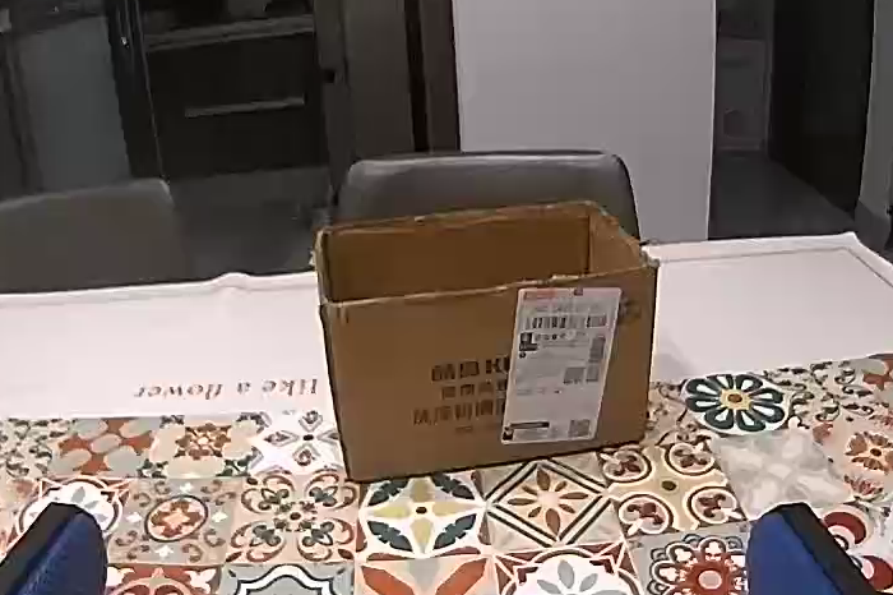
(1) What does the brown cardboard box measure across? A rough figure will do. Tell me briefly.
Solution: Best guess: 227 millimetres.
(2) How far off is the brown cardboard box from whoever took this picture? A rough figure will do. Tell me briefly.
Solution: It's roughly 508 millimetres from the lens.
